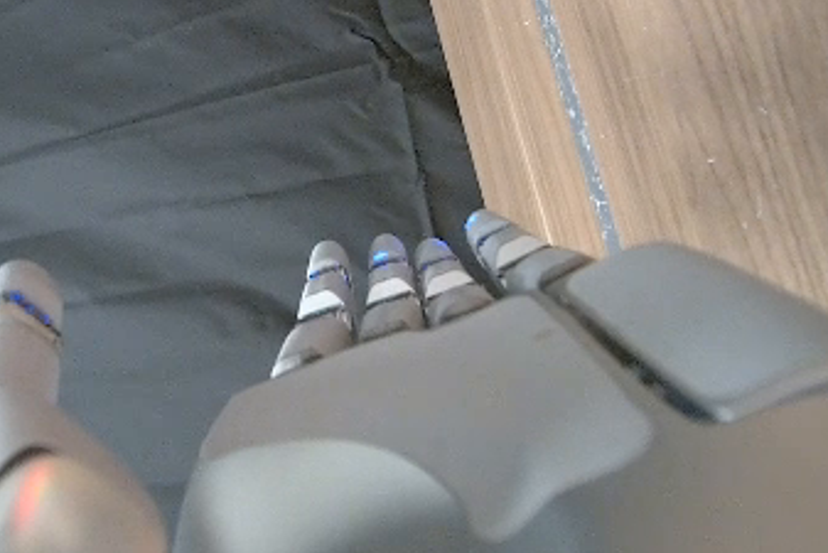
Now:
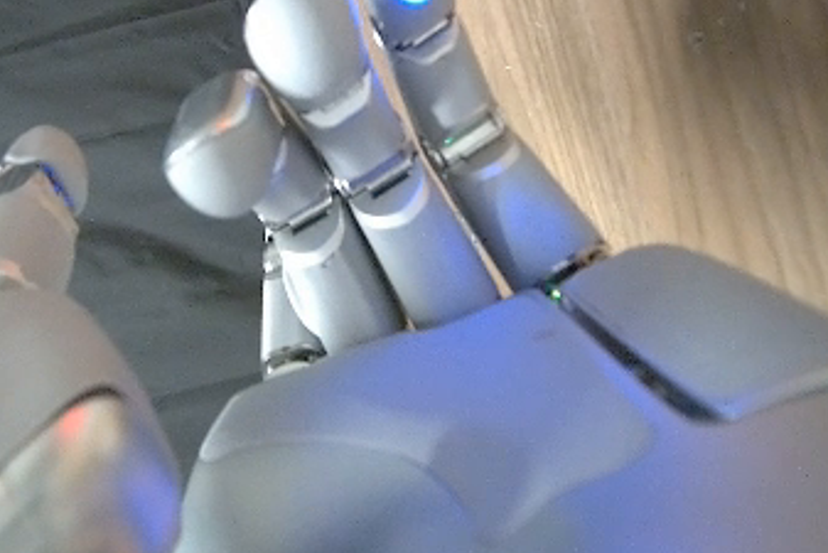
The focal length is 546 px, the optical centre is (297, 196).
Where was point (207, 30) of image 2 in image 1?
[344, 95]
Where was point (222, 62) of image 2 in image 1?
[354, 126]
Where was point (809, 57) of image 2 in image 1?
out of view
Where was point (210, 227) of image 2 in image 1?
hidden
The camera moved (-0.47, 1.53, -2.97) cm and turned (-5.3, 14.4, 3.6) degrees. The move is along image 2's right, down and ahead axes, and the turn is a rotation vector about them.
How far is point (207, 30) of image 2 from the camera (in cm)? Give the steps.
Same point in image 1: (344, 95)
Lens distortion: small, but non-square pixels can throw off triangulation
Estimated depth ≈ 60.4 cm
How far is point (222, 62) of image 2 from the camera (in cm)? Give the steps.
Same point in image 1: (354, 126)
Lens distortion: small, but non-square pixels can throw off triangulation
Estimated depth ≈ 60.8 cm
